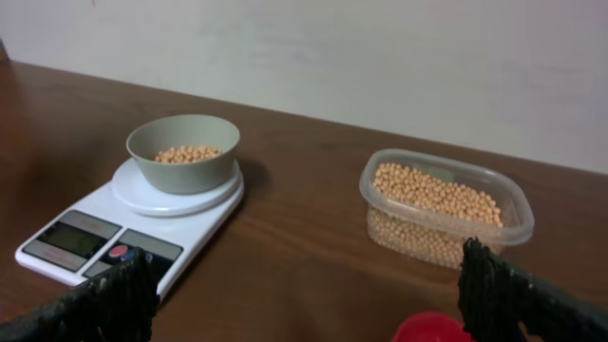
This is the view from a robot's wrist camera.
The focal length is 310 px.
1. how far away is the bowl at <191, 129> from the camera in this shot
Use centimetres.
39.4 centimetres
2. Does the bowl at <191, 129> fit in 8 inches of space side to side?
yes
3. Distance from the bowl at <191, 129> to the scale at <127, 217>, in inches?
5.1 inches
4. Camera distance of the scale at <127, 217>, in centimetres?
32.8 centimetres
